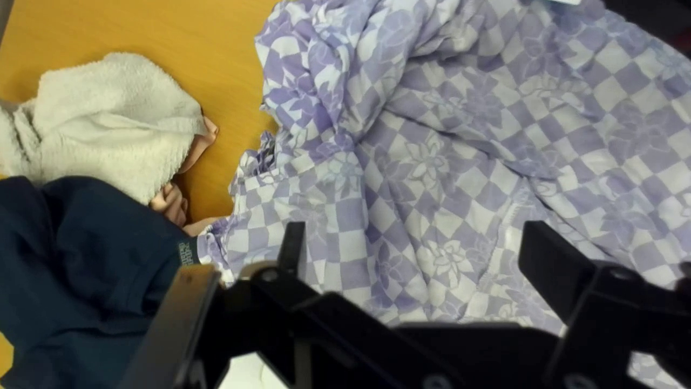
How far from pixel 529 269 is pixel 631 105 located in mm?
145

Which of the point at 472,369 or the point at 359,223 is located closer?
the point at 472,369

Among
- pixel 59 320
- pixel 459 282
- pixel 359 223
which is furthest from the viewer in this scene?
pixel 59 320

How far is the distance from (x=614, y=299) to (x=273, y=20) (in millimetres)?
241

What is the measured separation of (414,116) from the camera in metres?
0.222

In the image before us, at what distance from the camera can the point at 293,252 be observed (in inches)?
4.97

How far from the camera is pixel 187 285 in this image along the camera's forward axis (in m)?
0.102

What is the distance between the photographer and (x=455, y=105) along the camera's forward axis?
22.4cm

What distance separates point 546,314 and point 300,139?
0.563 feet

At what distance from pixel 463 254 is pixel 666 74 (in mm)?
150

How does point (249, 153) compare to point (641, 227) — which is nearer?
point (641, 227)

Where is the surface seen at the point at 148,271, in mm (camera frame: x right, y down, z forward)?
(-175, 68, 352)

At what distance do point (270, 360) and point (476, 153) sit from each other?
0.546 feet

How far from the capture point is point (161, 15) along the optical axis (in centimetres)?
42.2

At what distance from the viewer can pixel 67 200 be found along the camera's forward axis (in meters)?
0.348

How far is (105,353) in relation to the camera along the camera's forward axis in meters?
0.355

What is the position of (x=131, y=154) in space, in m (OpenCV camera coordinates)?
(-0.196, -0.037, 0.365)

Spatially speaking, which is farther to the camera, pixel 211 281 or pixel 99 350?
pixel 99 350

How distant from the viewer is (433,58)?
0.226 meters

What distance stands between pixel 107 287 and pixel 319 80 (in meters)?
0.273

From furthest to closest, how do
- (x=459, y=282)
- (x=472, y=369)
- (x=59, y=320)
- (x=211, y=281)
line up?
(x=59, y=320), (x=459, y=282), (x=211, y=281), (x=472, y=369)

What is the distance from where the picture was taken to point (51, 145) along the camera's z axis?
36.1cm

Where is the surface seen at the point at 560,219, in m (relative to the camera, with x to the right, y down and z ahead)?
(0.123, 0.014, 0.227)
